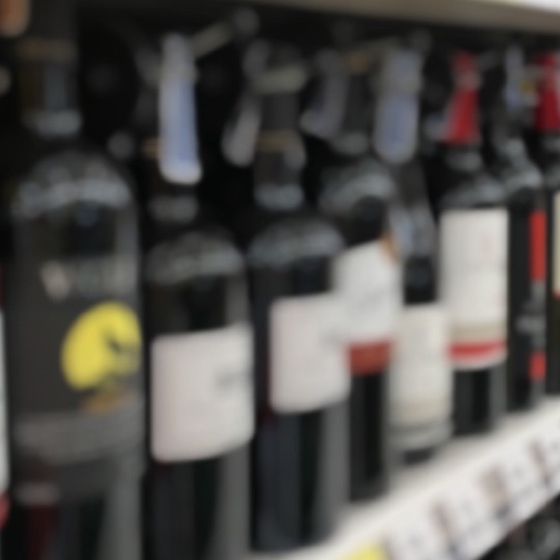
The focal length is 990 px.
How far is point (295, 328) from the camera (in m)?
0.772
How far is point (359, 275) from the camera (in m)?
0.860
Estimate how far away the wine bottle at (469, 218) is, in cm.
100.4
